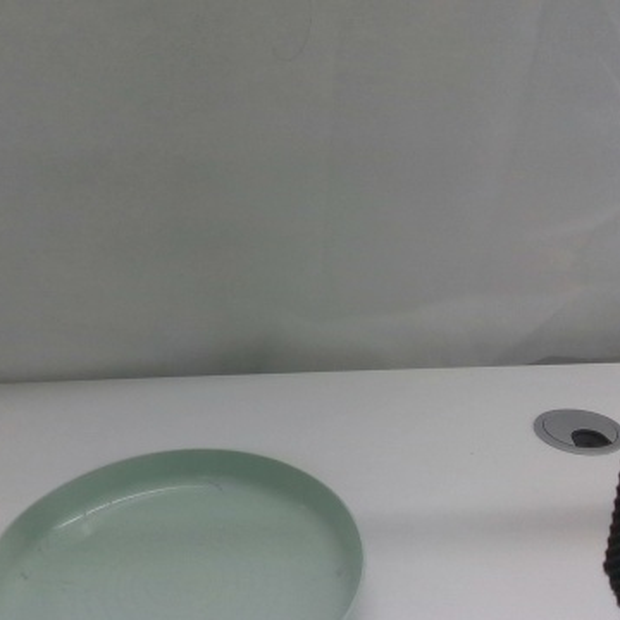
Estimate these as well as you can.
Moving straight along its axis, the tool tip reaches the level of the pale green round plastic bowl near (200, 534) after 25.6cm.
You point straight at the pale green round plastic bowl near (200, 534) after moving 4.2cm left and 19.3cm down.
